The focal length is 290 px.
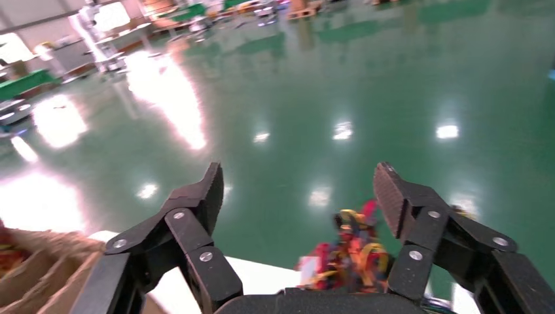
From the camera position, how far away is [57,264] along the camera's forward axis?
1.064ft

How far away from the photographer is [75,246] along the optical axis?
0.347 meters

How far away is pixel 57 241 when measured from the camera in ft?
1.226

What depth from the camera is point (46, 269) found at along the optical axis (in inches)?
14.85

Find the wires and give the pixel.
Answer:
(353, 254)
